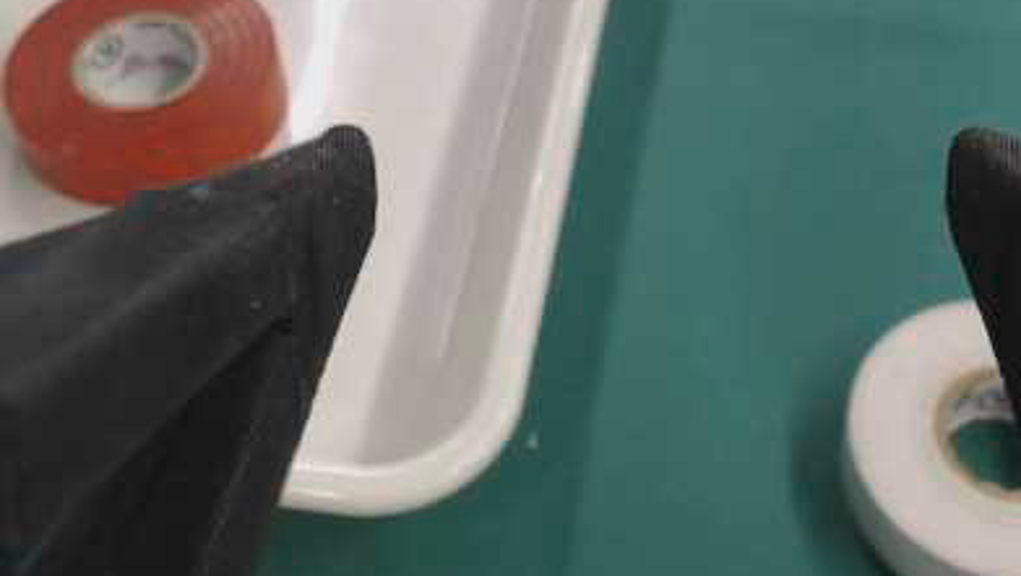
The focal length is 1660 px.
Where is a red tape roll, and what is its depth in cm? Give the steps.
Location: (141, 82)
Edge pixels: (13, 121), (275, 42)
Size in pixels = sqrt((275 - 13)^2 + (121 - 42)^2) = 274 px
Actual size ≈ 7.2 cm
Depth = focal length * actual size / size in pixels = 1660 * 7.2 / 274 = 43.6 cm
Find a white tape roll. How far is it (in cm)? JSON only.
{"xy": [970, 538], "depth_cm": 36.9}
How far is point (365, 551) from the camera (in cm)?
38.4
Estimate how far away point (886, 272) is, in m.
0.442
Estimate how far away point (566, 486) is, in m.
0.397
